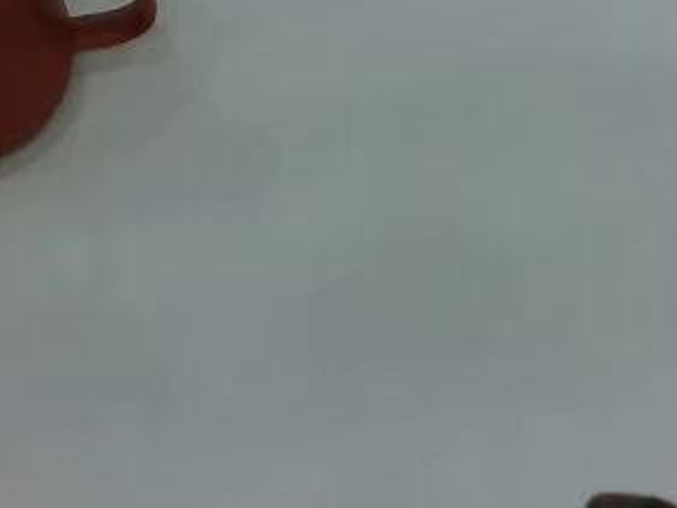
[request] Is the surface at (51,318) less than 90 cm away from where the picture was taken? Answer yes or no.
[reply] yes
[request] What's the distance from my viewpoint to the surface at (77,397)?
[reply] The depth is 45.0 cm.
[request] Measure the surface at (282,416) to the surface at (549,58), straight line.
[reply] I get 16.0 cm.
